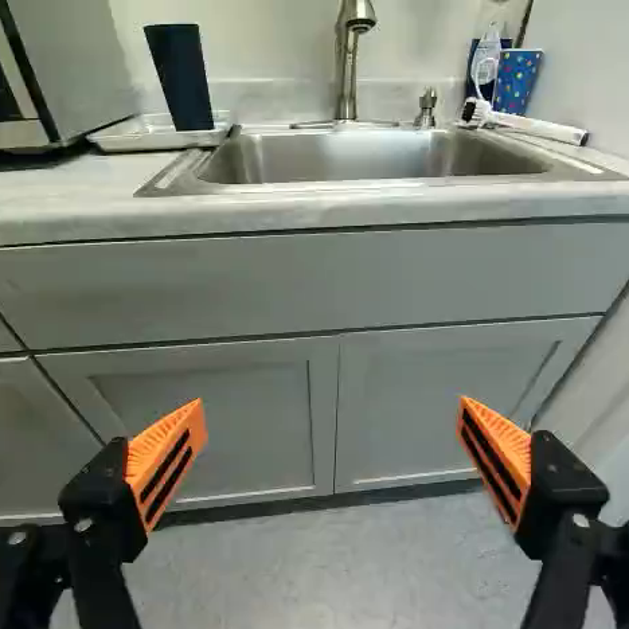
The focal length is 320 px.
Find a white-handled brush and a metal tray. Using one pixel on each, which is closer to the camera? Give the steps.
White-handled brush: at (479, 114), depth ≈ 70.8 cm
Metal tray: at (132, 135), depth ≈ 53.9 cm
Comparison: 53.9 < 70.8
Closer: metal tray
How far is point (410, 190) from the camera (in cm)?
39.2
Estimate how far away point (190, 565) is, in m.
0.796
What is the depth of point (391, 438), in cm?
77.0
